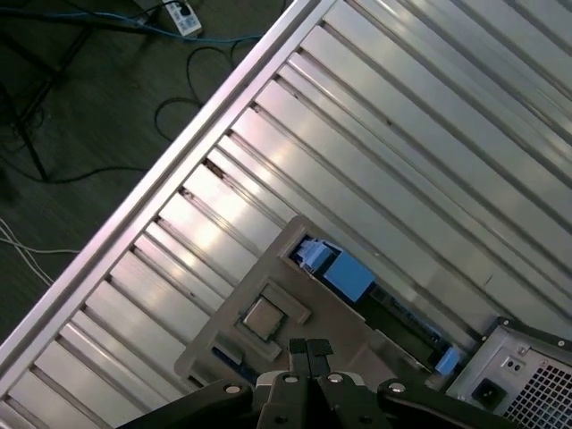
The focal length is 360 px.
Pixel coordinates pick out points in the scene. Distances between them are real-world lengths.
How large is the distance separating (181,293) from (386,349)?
0.224 m

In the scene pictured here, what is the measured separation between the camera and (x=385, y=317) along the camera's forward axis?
8.80 inches

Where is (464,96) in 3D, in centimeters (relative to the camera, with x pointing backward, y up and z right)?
(-39.3, 13.7, 20.2)

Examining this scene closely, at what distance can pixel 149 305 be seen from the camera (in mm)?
372

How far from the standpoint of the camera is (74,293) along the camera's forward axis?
369 millimetres

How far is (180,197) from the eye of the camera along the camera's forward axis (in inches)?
14.84

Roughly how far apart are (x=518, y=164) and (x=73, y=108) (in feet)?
4.274

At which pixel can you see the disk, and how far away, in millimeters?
(348,276), 220 millimeters

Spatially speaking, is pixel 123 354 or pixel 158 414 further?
pixel 123 354

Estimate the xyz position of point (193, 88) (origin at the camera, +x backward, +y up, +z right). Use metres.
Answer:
(-1.216, 0.449, -0.311)

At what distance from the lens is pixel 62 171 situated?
1.188 metres

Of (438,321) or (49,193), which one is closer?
(438,321)

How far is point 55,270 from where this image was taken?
1175mm

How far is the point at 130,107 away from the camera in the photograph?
3.945 feet

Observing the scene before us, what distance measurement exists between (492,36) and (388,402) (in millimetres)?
442

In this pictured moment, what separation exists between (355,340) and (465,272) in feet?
0.465

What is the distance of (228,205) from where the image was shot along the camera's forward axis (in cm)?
37.9

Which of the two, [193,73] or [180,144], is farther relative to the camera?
[193,73]
